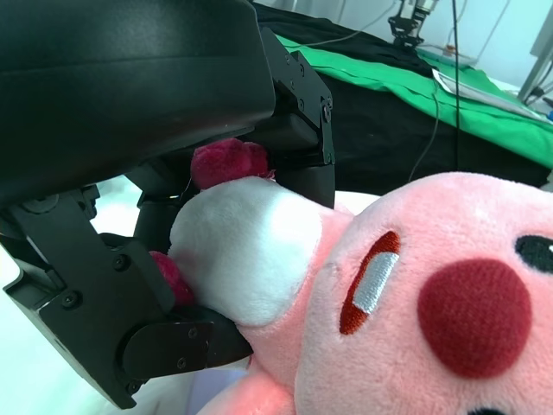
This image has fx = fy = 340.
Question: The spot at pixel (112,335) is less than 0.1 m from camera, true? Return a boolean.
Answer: true

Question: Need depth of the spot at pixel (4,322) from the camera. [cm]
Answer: 22.2 cm.

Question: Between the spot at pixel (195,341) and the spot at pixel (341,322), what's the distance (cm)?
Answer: Looks like 4.4 cm.

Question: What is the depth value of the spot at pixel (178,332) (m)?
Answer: Estimated at 0.094 m.

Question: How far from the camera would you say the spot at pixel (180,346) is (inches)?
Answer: Roughly 3.7 in.

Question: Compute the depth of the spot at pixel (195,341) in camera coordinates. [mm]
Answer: Close to 99 mm.

